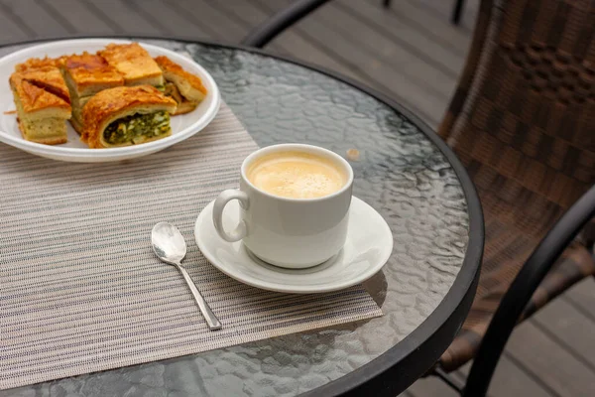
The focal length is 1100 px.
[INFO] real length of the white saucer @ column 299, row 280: 0.146 m.
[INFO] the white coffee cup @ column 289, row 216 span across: 0.092 m.
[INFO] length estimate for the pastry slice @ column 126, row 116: 0.083 m.
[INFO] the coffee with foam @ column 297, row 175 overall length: 0.079 m.
